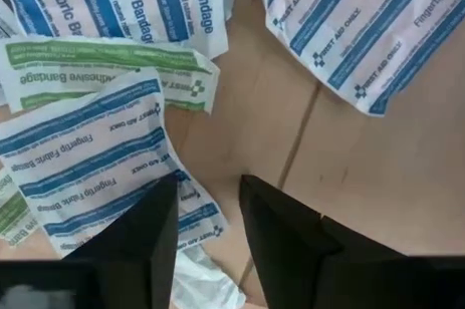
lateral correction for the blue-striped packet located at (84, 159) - 3.9 centimeters to the left
